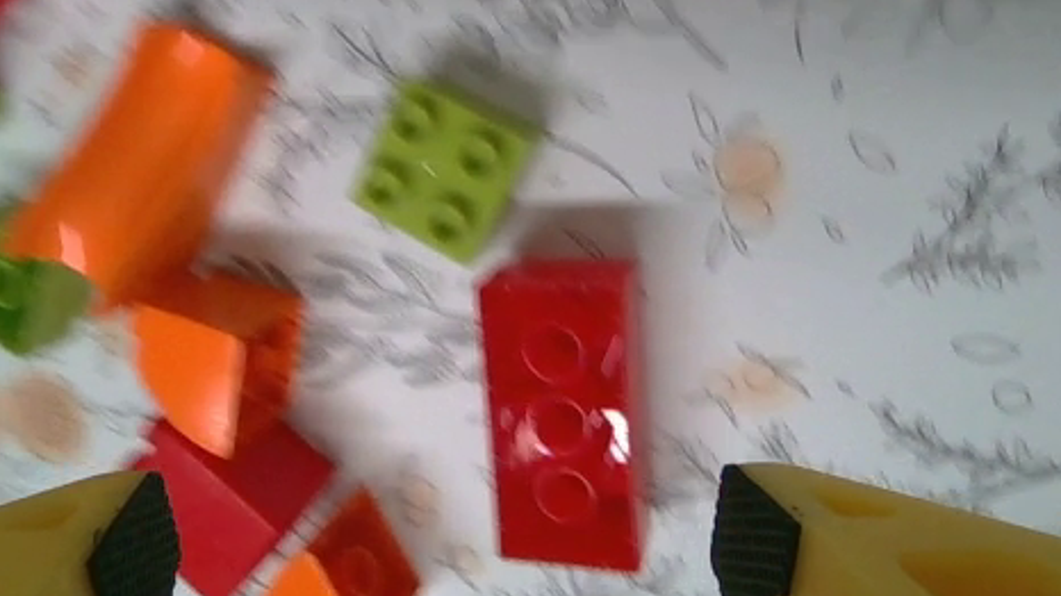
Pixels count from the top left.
**Question:** How wide does the hand have to open to take the long red brick located at (x=558, y=410)?
**Answer:** Approximately 3 cm.

**Question:** What would a ruler say the long red brick located at (x=558, y=410) is, lengthwise?
**Answer:** Approximately 7 cm.

